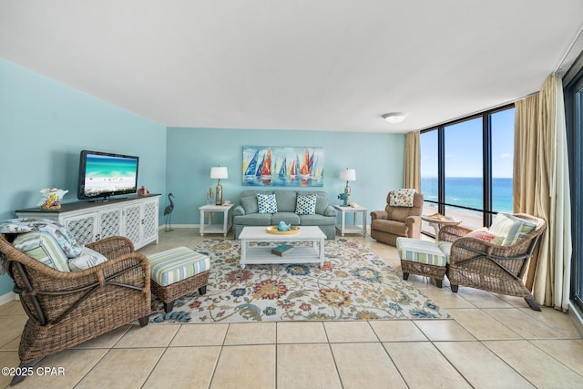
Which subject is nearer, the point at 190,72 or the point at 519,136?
the point at 190,72

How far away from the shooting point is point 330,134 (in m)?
5.56

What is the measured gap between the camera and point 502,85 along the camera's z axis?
264cm

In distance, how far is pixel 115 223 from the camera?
3.11 m

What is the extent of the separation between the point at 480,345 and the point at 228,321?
2039mm

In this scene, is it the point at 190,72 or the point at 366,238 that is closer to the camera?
the point at 190,72

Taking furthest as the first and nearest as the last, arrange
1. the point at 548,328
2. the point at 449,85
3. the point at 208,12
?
the point at 449,85 > the point at 548,328 > the point at 208,12

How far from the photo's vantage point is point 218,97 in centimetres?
319

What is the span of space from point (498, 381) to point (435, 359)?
0.33m

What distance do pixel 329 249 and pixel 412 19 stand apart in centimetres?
327

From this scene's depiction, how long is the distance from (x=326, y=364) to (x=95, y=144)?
4117mm

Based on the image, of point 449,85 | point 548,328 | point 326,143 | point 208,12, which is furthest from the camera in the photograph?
point 326,143

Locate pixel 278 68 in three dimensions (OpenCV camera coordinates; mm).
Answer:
(-139, -1327, 2324)

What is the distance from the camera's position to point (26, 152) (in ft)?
7.86

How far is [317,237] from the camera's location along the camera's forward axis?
3109 mm

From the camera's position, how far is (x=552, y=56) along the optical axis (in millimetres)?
2012

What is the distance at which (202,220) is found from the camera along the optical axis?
466 centimetres

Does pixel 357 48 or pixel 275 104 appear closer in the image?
pixel 357 48

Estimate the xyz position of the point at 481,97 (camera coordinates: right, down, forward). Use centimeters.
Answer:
(263, -135, 305)

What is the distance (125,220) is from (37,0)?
2625 millimetres

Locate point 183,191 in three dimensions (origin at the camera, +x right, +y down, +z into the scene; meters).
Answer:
(-2.65, -0.07, 5.40)

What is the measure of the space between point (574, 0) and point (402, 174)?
4.58 m

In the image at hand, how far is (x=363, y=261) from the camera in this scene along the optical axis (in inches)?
134
